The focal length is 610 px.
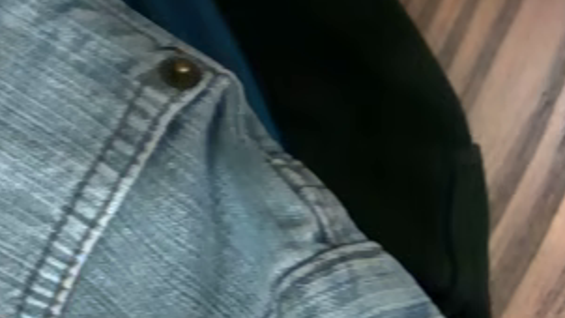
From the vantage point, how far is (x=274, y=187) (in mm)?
136

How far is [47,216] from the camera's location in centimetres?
13.2

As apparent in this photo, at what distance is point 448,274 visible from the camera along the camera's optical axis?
15.4cm

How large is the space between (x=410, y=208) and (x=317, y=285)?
1.59 inches

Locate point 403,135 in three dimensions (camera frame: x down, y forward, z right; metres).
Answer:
(-0.006, 0.158, 0.029)

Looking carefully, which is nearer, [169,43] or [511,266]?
[169,43]

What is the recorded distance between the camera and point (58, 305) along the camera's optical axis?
0.133 meters

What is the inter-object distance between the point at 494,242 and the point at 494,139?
0.089 feet

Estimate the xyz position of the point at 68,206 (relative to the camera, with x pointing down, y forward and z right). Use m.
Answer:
(0.011, 0.132, -0.049)

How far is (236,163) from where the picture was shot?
137 millimetres

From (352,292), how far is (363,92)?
0.176 feet

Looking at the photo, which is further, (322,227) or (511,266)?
(511,266)

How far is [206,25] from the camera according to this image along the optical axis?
14.6 cm

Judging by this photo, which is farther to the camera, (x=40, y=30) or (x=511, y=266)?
(x=511, y=266)

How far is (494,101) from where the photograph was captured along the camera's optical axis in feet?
0.554

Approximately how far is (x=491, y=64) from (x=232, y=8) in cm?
6.8

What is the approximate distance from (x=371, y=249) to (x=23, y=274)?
7.7 centimetres

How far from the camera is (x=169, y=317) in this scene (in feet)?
0.443

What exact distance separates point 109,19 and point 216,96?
0.030m

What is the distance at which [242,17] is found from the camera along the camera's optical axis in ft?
0.493

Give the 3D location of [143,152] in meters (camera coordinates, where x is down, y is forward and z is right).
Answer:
(-0.001, 0.134, -0.031)
